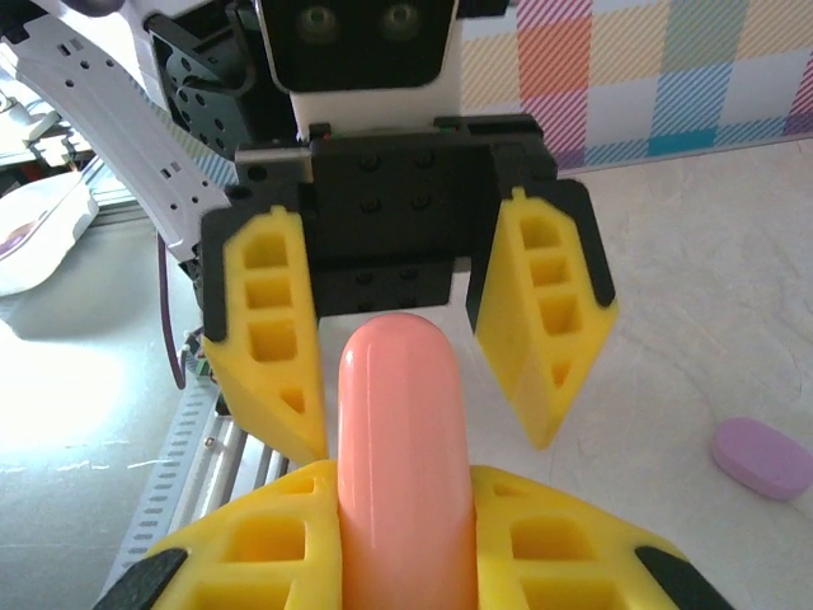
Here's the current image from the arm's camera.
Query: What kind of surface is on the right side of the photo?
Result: It is a pale, cream-coloured surface with faint marble-like veins.
Query: gripper pushed 100 mm where it points... still short of the lilac pill-shaped case at 762,458? Answer yes or no.
Result: yes
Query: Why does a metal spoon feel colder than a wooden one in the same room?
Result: Metal conducts heat away from your hand faster than wood does.
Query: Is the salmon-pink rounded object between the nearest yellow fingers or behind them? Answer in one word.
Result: Between
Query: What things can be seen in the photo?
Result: There are yellow gripper fingers, black and white robot parts, a salmon-pink rounded object, a purple oval object, a white container and a checked patterned covering.
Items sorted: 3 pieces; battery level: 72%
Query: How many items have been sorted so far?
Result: 3 pieces
Query: Do I correct left or right to get aligned with the lilac pill-shaped case at 762,458?
Result: right
